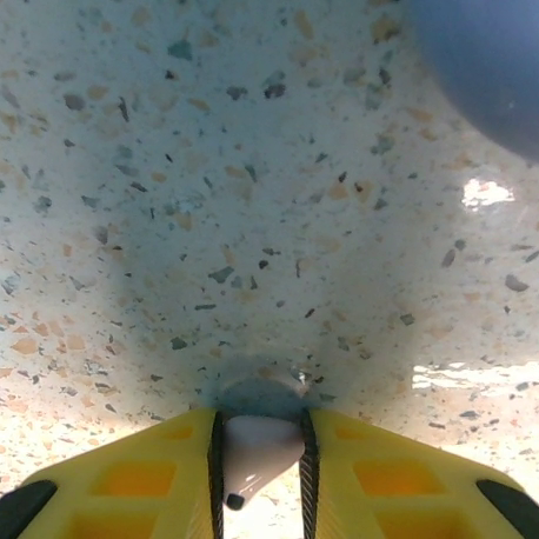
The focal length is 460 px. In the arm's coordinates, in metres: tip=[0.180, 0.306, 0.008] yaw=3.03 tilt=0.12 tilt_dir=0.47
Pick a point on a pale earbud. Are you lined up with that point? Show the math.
Pale earbud: pixel (263, 447)
Where the gripper would land: (262, 432)
Offset right in the picture ≈ 0.001 m
Offset up in the picture ≈ 0.005 m, ignoring height (the point only appears below the landing spot because of the viewpoint)
Picture right, in the arm's axes = (cos(yaw), sin(yaw)) = (cos(3.03), sin(3.03)) = (-0.994, 0.111)
Picture up, in the arm's axes = (-sin(yaw), cos(yaw)) = (-0.111, -0.994)
Move = offset right · picture right + offset up · picture up = 0.001 · (-0.994, 0.111) + 0.005 · (-0.111, -0.994) = (-0.002, -0.005) m
Target = tip + move = (0.180, 0.306) + (-0.002, -0.005) = (0.178, 0.301) m
Distance to move = √((-0.002)² + (-0.005)²) = 0.005 m
Lined up (within 0.02 m)? 0.005 < 0.02, so yes
